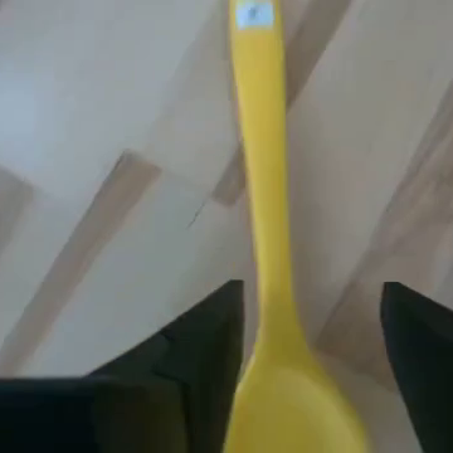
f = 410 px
### What vertical offset, in the gripper frame, lies between the yellow spoon and the gripper's approach axis? Give it in cm. Roughly is fine. Positive means up.
-3

### Camera distance of the yellow spoon? Give it in cm. Roughly is fine.
11

